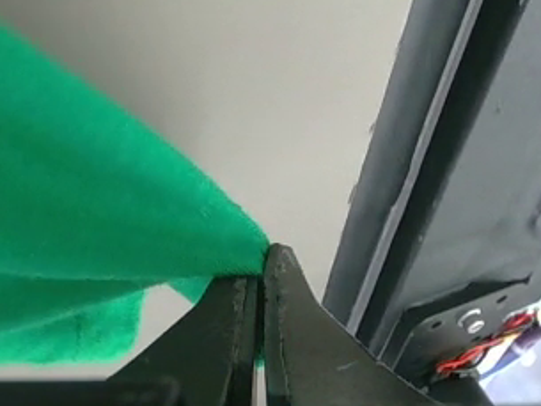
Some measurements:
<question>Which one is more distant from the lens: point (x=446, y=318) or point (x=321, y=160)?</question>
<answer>My answer is point (x=446, y=318).</answer>
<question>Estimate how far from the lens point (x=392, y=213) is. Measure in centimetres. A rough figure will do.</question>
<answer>28cm or so.</answer>
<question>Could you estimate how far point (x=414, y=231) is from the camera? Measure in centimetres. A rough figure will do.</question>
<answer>I'd estimate 28cm.</answer>
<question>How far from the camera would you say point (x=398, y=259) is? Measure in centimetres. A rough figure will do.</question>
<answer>Its depth is about 30cm.</answer>
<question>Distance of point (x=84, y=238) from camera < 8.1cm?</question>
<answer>No</answer>
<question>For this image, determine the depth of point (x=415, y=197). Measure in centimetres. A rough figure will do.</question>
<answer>28cm, roughly.</answer>
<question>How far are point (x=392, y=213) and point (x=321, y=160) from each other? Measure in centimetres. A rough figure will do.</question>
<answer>About 8cm.</answer>
